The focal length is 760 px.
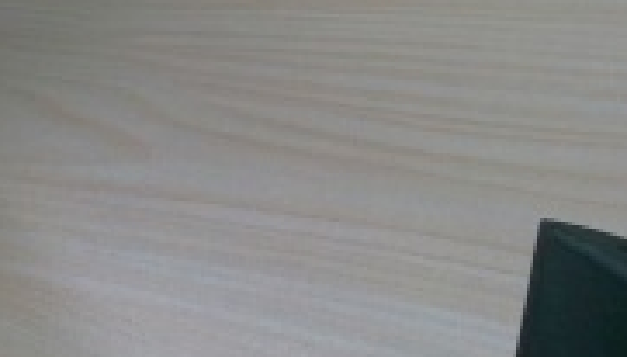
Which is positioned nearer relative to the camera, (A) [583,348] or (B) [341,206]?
(A) [583,348]

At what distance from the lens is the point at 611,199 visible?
186 mm

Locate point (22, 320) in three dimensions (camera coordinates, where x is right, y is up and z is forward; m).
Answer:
(-0.069, -0.034, 0.169)

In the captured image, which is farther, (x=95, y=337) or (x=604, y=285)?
(x=95, y=337)

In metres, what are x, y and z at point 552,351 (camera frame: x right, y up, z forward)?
(0.028, -0.021, 0.097)

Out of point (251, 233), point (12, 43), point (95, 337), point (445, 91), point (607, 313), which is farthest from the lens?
point (12, 43)

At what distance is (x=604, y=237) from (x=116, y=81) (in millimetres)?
181

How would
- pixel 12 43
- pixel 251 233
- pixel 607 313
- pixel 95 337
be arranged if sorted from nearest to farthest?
pixel 607 313 < pixel 95 337 < pixel 251 233 < pixel 12 43

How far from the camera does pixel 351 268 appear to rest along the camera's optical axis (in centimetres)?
17.5

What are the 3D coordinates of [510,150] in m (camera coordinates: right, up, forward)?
(0.047, 0.007, 0.200)

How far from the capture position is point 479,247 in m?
0.177

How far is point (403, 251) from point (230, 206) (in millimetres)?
45

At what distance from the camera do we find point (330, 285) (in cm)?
17.2

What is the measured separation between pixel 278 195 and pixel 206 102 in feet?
0.162

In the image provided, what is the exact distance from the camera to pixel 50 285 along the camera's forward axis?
0.579ft

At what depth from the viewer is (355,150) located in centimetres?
20.5

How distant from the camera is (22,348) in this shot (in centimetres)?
16.2

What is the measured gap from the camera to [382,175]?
19.7cm

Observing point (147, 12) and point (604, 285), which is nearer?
point (604, 285)

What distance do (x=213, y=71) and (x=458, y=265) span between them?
0.346 feet

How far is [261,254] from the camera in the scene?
18.0 cm

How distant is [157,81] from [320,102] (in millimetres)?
55

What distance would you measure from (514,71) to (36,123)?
0.142 metres
